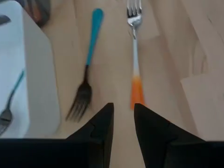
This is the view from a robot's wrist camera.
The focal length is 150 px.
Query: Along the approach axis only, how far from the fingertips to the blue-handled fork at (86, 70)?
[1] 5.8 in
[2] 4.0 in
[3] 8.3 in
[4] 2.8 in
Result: 1
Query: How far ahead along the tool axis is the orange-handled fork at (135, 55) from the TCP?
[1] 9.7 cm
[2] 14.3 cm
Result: 2
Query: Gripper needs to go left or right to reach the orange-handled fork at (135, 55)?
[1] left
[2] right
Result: 2
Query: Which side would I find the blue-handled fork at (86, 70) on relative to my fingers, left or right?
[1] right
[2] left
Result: 2
